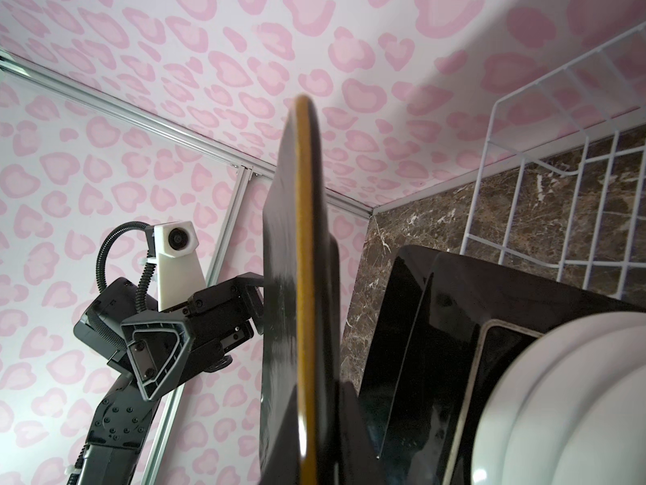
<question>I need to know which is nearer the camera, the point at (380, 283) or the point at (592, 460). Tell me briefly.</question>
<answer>The point at (592, 460), it seems.</answer>
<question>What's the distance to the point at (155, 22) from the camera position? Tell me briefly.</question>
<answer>Close to 0.413 m.</answer>
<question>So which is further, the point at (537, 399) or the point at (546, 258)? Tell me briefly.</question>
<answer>It would be the point at (546, 258).</answer>
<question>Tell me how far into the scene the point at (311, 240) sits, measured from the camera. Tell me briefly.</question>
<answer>Depth: 0.068 m.</answer>
